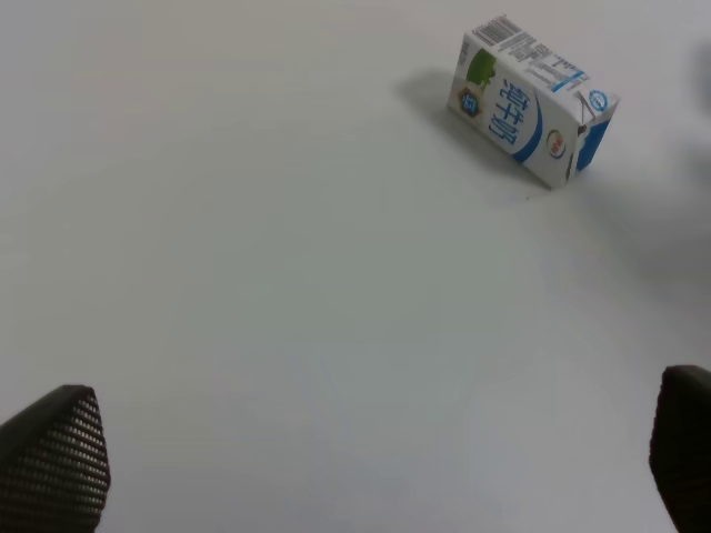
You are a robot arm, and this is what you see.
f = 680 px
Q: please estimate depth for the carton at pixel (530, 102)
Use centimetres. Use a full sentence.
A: The distance between the lens and the carton at pixel (530, 102) is 43.3 cm.
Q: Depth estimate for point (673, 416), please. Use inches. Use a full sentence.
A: The camera sees point (673, 416) at a depth of 4.4 in.
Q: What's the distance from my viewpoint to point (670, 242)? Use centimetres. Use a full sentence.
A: The estimated depth of point (670, 242) from the camera is 44.5 cm.
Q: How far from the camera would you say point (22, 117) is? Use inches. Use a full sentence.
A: Point (22, 117) is at a depth of 18.0 in.
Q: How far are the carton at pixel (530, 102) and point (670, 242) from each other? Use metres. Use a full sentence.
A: The 3D distance between the carton at pixel (530, 102) and point (670, 242) comes to 0.129 m.
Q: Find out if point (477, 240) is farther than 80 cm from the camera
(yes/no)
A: no
